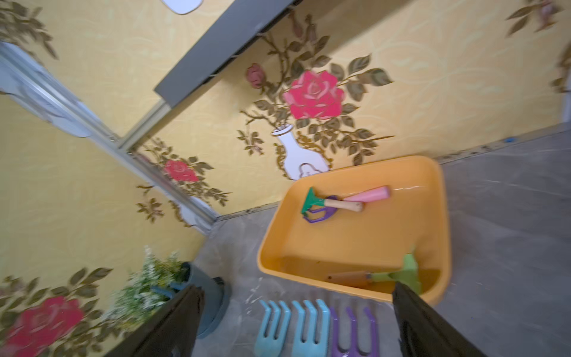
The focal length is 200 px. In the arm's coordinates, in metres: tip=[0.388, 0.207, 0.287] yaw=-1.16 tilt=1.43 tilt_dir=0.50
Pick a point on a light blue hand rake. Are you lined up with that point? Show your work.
Light blue hand rake: pixel (274, 344)
Where the gripper would land if lowered straight down: below the image
Gap right in the image ≈ -0.224 m
Gap up in the image ≈ 0.088 m
Image right, in the arm's axes = (cos(yaw), sin(yaw)) = (cos(-1.16), sin(-1.16)) = (0.399, -0.917)
Image up, in the arm's axes = (-sin(yaw), cos(yaw)) = (0.917, 0.399)
Move = gap right × image right + gap up × image up = -0.224 × (0.399, -0.917) + 0.088 × (0.917, 0.399) = (-0.009, 0.241) m
Goal = tip + move = (0.388, 0.207) + (-0.009, 0.241) = (0.379, 0.448) m
Length of the move = √((-0.009)² + 0.241²) = 0.241 m
Lined up (within 0.02 m)? 0.241 ≥ 0.02, so no
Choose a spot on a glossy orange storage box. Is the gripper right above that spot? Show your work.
Glossy orange storage box: pixel (367, 239)
Where the gripper would land if lowered straight down: below the image
Gap right in the image ≈ -0.001 m
Gap up in the image ≈ 0.214 m
Image right, in the arm's axes = (cos(yaw), sin(yaw)) = (cos(-1.16), sin(-1.16)) = (0.399, -0.917)
Image up, in the arm's axes = (-sin(yaw), cos(yaw)) = (0.917, 0.399)
Move = gap right × image right + gap up × image up = -0.001 × (0.399, -0.917) + 0.214 × (0.917, 0.399) = (0.196, 0.086) m
Goal = tip + move = (0.388, 0.207) + (0.196, 0.086) = (0.584, 0.293) m
Length of the move = √(0.196² + 0.086²) = 0.214 m
Lined up (within 0.02 m)? 0.214 ≥ 0.02, so no
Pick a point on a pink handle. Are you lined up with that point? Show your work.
Pink handle: pixel (379, 194)
Where the gripper would land if lowered straight down: below the image
Gap right in the image ≈ 0.057 m
Gap up in the image ≈ 0.291 m
Image right, in the arm's axes = (cos(yaw), sin(yaw)) = (cos(-1.16), sin(-1.16)) = (0.399, -0.917)
Image up, in the arm's axes = (-sin(yaw), cos(yaw)) = (0.917, 0.399)
Move = gap right × image right + gap up × image up = 0.057 × (0.399, -0.917) + 0.291 × (0.917, 0.399) = (0.290, 0.064) m
Goal = tip + move = (0.388, 0.207) + (0.290, 0.064) = (0.678, 0.271) m
Length of the move = √(0.290² + 0.064²) = 0.297 m
Lined up (within 0.02 m)? 0.297 ≥ 0.02, so no
